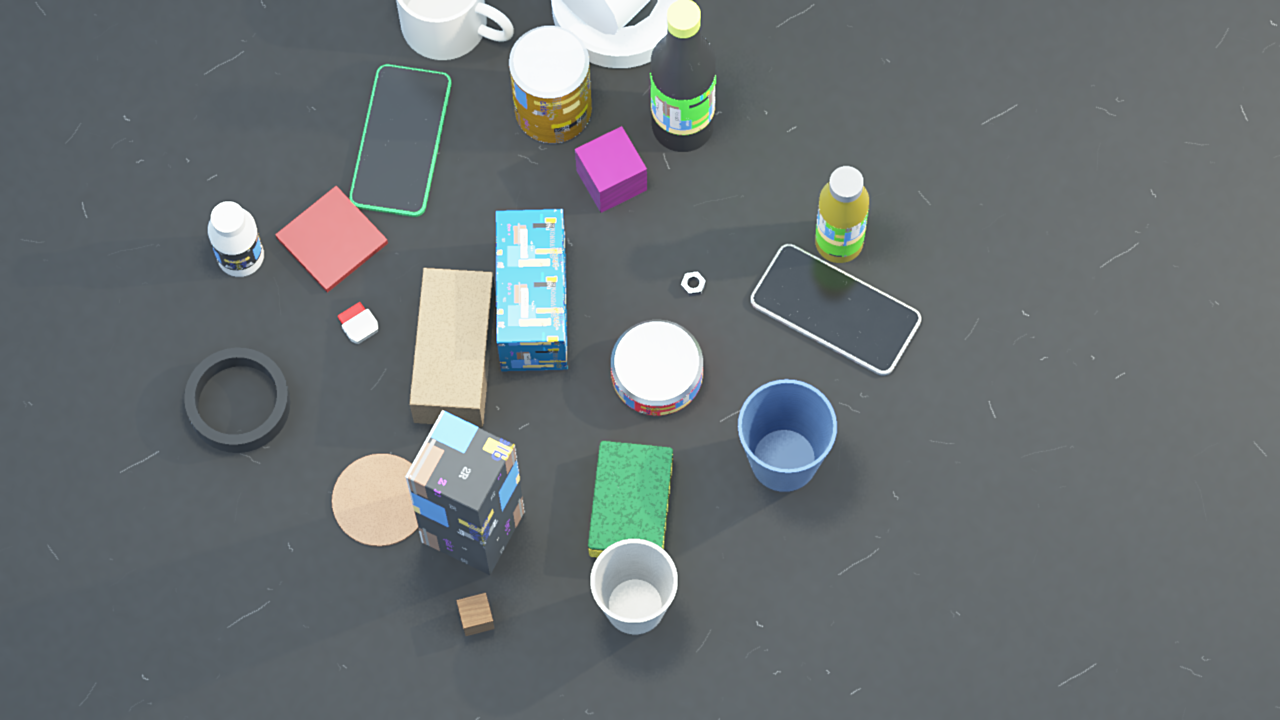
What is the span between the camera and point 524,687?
2.857 meters

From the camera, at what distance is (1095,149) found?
3.037 metres

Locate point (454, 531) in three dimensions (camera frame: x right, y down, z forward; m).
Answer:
(-0.164, 0.152, 2.814)

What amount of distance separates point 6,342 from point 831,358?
2.532 ft

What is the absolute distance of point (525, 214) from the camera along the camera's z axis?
9.634ft

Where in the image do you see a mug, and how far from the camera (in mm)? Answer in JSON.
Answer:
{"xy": [449, 26], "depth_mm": 3013}

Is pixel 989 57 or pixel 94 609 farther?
pixel 989 57

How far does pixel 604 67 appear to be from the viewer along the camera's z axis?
120.98 inches

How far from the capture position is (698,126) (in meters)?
2.994

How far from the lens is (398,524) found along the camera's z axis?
2908 mm

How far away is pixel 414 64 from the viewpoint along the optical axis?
307.6 cm

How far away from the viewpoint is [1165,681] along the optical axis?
2852mm

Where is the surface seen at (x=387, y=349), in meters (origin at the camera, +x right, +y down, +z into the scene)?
(-0.236, -0.010, 2.973)

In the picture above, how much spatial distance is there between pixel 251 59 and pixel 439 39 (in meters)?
0.190

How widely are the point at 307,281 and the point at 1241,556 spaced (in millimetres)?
902

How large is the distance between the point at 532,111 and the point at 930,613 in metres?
0.597
